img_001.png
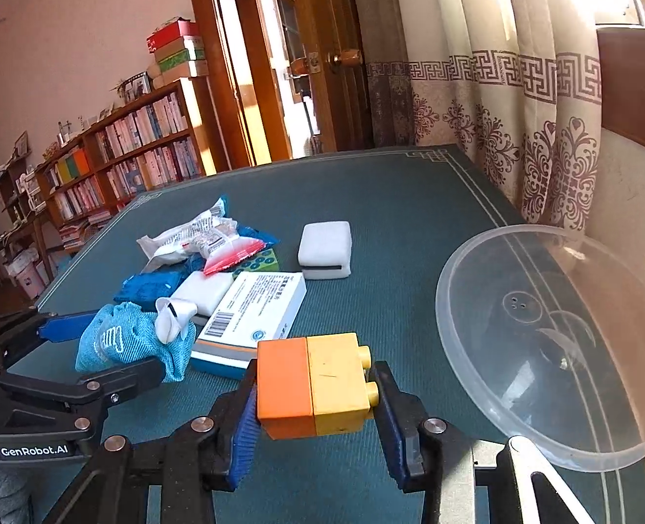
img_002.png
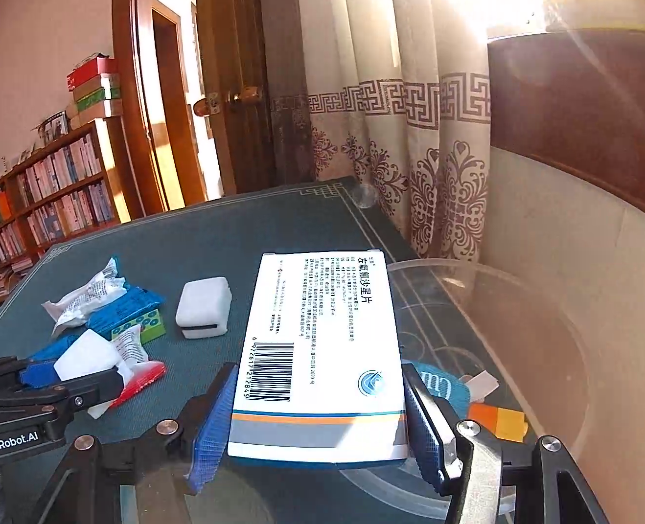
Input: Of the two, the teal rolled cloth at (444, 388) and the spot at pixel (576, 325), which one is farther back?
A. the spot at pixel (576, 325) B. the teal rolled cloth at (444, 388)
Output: A. the spot at pixel (576, 325)
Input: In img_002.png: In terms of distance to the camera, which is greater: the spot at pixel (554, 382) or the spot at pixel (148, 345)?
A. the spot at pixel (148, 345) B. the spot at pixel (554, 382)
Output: A. the spot at pixel (148, 345)
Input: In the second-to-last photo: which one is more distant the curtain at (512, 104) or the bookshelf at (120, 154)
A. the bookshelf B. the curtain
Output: A. the bookshelf
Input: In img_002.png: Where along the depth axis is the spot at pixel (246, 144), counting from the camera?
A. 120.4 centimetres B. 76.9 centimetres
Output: B. 76.9 centimetres
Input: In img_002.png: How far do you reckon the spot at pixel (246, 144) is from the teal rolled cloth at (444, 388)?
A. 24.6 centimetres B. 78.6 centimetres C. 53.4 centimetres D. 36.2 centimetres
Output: B. 78.6 centimetres
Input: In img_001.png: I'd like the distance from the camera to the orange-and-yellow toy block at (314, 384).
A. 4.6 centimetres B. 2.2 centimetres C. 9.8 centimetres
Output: C. 9.8 centimetres
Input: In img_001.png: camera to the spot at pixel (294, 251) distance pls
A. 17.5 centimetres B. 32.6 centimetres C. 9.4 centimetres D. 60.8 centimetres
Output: B. 32.6 centimetres
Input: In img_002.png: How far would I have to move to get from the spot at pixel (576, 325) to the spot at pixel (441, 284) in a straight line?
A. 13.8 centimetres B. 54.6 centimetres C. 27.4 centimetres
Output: A. 13.8 centimetres
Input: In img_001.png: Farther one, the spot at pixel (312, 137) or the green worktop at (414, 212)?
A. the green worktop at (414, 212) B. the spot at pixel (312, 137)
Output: B. the spot at pixel (312, 137)
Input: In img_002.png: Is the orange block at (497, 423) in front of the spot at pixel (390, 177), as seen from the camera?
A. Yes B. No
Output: A. Yes
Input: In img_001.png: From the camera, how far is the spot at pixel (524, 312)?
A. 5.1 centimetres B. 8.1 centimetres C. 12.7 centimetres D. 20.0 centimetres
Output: D. 20.0 centimetres
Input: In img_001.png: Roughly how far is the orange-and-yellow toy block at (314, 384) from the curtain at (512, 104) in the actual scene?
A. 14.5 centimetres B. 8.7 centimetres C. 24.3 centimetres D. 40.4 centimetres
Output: D. 40.4 centimetres
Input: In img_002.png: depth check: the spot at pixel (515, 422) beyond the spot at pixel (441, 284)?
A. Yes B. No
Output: B. No
